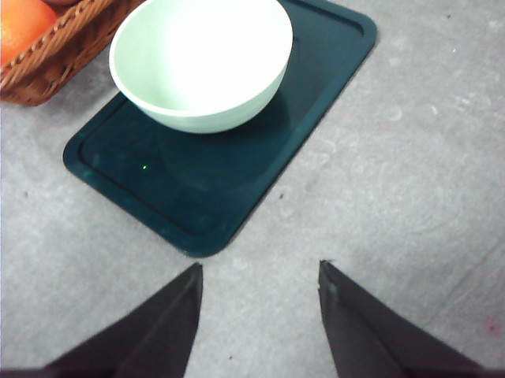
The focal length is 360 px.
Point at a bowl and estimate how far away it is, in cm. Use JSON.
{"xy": [201, 61], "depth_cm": 31.4}
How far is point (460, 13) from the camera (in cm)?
33.5
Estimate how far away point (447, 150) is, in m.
0.28
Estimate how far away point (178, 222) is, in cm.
26.2
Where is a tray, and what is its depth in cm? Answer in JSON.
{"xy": [237, 190], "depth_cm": 27.0}
